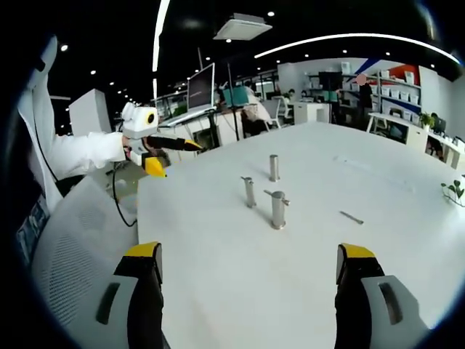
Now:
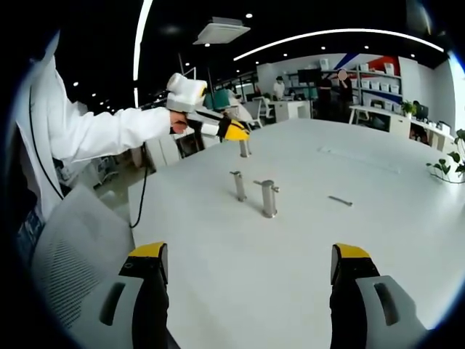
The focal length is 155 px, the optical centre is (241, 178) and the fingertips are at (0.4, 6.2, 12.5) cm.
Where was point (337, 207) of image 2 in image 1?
[347, 224]
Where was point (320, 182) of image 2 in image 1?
[332, 195]
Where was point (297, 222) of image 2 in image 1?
[304, 237]
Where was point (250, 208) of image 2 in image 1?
[258, 216]
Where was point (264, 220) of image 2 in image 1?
[271, 231]
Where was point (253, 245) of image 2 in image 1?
[257, 257]
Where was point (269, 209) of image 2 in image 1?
[278, 220]
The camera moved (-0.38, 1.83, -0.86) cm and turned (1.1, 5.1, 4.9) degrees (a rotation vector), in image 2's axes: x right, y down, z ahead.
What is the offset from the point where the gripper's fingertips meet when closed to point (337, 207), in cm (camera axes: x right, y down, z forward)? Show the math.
In image 1: (347, 224)
Lens distortion: too large to triangulate
Estimated depth ≈ 24.0 cm
Right of the camera ≈ 17.4 cm
Down from the camera ≈ 5.3 cm
From the fingertips = (right, down, depth) - fingertips = (17.4, 5.3, 24.0) - (0.4, 6.2, 12.5) = (17.0, -0.9, 11.5) cm
Is that point where the fingertips would close? no
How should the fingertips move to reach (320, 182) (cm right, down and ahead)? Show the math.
In image 1: (332, 195)
Lens distortion: too large to triangulate
Estimated depth ≈ 31.9 cm
Right of the camera ≈ 17.8 cm
Down from the camera ≈ 0.9 cm
From the fingertips = (right, down, depth) - fingertips = (17.8, 0.9, 31.9) - (0.4, 6.2, 12.5) = (17.4, -5.3, 19.4) cm
Is that point where the fingertips would close? no
